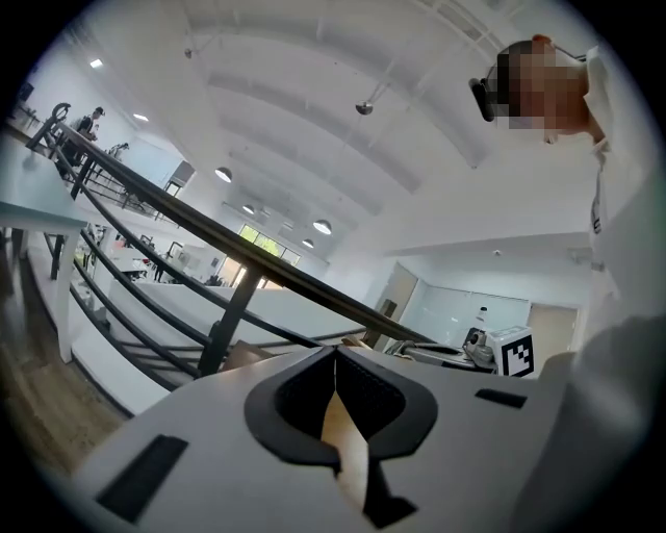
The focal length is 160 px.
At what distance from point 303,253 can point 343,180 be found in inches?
148.71

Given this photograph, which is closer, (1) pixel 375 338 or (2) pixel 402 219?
(1) pixel 375 338

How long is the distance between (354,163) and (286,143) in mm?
1903

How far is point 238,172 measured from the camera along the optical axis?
4.82m

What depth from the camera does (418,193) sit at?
112.05 inches

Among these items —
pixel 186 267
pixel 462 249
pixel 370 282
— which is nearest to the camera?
pixel 462 249

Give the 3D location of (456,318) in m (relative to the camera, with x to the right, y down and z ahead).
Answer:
(2.730, 1.099, 2.814)

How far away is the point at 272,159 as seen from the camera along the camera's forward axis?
13.103 feet

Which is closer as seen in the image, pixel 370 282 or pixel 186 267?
pixel 370 282

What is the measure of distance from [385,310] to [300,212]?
218.37 inches

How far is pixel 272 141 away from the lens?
11.292ft

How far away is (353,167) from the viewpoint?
3.28 meters

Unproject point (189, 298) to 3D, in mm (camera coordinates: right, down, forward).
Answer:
(-1946, 418, 1706)

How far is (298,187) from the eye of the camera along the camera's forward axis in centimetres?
488.9

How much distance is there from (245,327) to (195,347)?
0.78 m

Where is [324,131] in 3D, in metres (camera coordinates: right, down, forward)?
(-0.152, -2.853, 2.669)

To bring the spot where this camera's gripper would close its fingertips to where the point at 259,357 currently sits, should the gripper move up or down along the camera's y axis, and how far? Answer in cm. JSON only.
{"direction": "down", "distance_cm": 22.2}

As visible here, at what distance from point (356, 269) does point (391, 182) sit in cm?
242.4

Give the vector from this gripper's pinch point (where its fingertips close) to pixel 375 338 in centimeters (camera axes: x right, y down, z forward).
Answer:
(66.7, 104.6, 214.8)

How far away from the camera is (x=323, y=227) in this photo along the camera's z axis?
13.033 ft

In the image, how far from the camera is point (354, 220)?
526.9 cm

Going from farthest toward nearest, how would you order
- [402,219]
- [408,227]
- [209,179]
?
[209,179]
[402,219]
[408,227]

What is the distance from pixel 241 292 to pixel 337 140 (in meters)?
3.60

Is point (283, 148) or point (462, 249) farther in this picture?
point (283, 148)

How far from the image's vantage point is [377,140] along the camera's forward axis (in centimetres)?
239.6

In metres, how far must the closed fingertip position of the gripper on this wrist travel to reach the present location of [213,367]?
0.71

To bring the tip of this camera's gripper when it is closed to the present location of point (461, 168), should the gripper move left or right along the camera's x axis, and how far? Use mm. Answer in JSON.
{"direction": "right", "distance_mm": 2162}
